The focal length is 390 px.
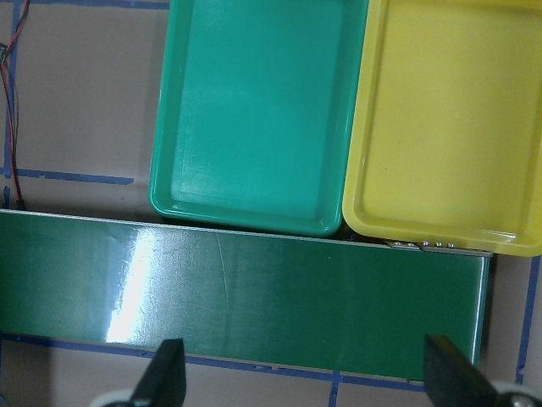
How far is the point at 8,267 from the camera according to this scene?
1.576 ft

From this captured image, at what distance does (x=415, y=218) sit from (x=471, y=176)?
8.8 cm

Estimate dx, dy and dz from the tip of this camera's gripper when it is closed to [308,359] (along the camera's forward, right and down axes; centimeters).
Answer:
(29.9, 3.0, 12.4)

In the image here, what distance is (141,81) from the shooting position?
1.760 feet

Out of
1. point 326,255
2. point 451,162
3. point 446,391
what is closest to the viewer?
point 446,391

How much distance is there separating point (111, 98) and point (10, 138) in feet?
0.518

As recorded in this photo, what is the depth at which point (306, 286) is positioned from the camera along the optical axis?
0.457 metres

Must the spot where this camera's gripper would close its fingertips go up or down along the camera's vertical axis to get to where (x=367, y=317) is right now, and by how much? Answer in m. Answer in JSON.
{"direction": "down", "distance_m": 0.073}

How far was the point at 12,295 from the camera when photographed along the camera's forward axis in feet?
1.581

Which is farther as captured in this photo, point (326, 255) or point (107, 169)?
point (107, 169)

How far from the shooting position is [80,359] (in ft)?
1.829

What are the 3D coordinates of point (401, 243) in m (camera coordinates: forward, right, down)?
(0.467, 0.153, 0.048)

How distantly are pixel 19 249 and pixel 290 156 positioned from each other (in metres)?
0.354

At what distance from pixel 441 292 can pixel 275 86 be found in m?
0.326

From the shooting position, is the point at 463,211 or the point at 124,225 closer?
the point at 124,225

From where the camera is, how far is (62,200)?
55.2 cm

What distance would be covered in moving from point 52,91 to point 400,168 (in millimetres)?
487

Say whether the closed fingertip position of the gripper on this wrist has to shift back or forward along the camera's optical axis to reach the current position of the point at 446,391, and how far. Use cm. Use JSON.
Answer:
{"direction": "back", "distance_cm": 3.4}

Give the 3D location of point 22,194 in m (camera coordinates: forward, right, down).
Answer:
(0.556, -0.355, -0.013)

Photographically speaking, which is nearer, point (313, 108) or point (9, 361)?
point (313, 108)

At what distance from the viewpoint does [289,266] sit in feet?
1.501

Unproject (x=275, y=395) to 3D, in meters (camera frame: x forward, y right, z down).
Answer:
(0.539, 0.004, 0.263)

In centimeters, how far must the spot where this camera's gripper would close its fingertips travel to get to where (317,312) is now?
30.7

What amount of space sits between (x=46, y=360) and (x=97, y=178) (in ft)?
0.895

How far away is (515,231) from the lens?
1.651 feet

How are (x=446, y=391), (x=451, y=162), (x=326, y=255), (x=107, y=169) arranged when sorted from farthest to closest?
(x=107, y=169)
(x=451, y=162)
(x=326, y=255)
(x=446, y=391)

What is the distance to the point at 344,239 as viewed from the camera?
1.706ft
